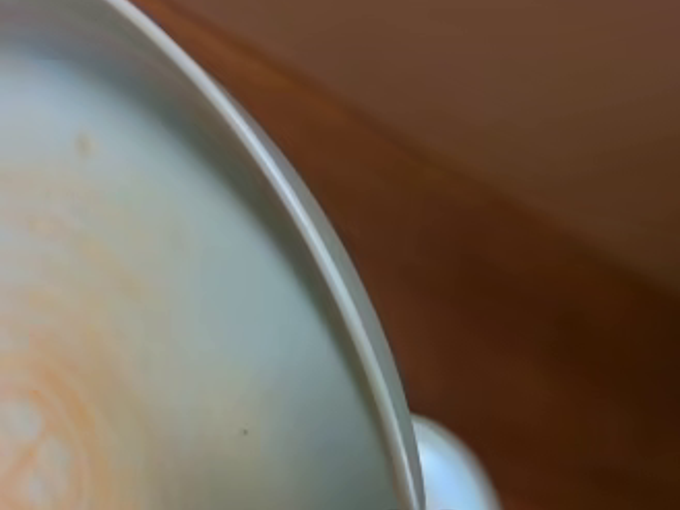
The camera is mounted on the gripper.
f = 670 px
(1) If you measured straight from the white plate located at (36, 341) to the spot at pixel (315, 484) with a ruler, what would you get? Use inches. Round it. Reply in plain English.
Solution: Approximately 2 inches.
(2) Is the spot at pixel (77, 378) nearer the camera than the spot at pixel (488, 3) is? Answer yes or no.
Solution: Yes
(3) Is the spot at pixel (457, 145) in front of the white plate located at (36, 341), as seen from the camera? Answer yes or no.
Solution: No
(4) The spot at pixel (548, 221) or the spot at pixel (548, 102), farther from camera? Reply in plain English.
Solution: The spot at pixel (548, 221) is further away.
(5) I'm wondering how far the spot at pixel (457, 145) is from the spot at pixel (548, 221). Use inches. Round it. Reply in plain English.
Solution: Approximately 5 inches.
